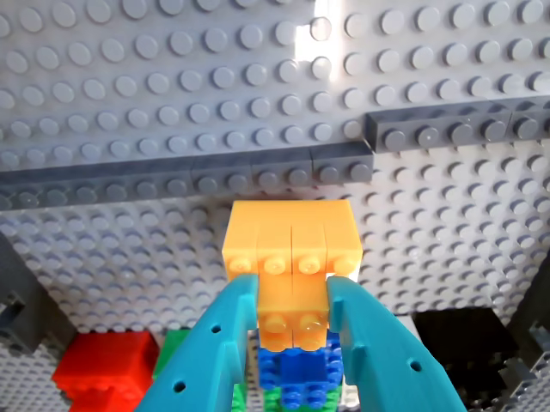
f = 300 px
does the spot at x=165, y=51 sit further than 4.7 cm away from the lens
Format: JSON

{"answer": true}

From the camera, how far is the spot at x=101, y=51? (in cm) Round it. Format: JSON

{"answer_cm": 7}

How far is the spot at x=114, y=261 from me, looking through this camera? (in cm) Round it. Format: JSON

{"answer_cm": 10}

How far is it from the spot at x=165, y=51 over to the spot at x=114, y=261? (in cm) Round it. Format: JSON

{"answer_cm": 7}

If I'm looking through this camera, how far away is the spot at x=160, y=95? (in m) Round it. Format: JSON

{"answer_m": 0.07}

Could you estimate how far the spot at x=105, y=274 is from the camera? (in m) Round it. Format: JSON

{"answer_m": 0.10}

